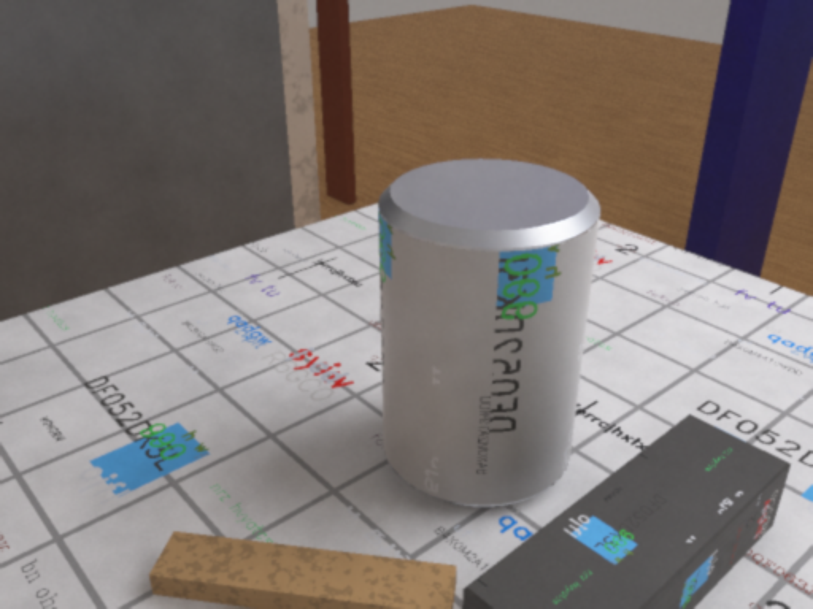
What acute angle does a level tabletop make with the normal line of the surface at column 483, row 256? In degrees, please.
2
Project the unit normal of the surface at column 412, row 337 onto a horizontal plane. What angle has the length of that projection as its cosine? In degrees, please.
0
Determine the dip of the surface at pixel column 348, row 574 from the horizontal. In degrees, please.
0
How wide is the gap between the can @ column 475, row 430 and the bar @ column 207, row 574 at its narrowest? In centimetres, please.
3.3
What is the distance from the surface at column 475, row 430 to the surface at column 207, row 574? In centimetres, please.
9.8
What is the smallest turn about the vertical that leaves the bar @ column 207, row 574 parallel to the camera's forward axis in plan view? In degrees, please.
81
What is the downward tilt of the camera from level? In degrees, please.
29
